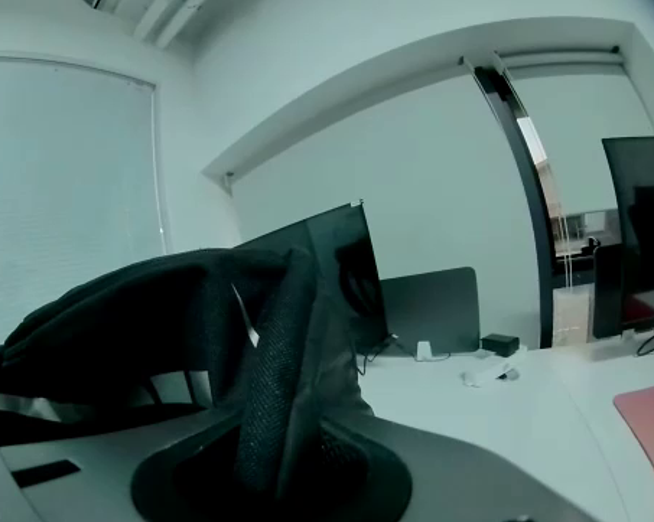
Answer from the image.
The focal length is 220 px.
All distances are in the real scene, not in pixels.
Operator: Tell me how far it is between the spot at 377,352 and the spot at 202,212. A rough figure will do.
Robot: Around 1049 millimeters.
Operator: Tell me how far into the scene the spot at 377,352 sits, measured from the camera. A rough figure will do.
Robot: About 690 millimeters.
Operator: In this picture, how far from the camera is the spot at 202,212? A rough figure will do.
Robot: 1025 millimeters from the camera.
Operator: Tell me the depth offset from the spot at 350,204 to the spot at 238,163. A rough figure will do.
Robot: 608 millimeters farther.
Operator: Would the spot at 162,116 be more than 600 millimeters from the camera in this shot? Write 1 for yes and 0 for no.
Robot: 1
